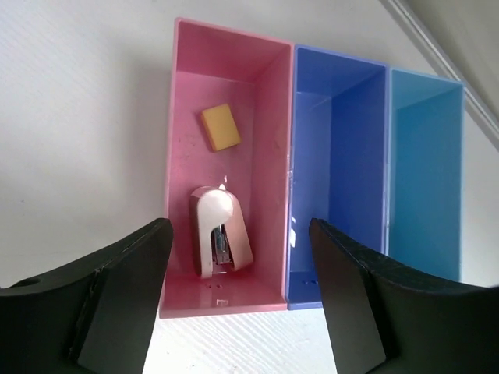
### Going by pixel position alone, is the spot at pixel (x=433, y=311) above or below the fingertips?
In the image, the spot at pixel (x=433, y=311) is below the fingertips.

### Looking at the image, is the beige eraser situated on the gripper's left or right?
My answer: left.

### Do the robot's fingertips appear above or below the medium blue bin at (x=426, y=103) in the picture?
In the picture, the robot's fingertips are below the medium blue bin at (x=426, y=103).

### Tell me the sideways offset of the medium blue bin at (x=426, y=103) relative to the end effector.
16.1 cm right or so.

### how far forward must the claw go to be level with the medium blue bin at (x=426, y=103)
14.6 cm more.

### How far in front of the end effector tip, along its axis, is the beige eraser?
10.8 cm ahead.

